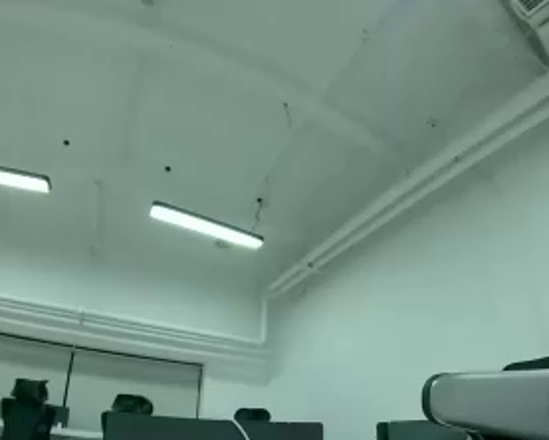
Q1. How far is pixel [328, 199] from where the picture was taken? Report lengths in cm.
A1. about 335.5 cm

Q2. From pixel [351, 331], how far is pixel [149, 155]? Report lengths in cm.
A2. about 264.0 cm

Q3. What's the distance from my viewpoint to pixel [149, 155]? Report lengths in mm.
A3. about 2933 mm

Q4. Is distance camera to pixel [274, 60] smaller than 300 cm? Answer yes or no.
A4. yes

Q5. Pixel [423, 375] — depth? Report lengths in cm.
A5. about 193.3 cm

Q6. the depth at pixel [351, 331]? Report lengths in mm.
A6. about 2758 mm

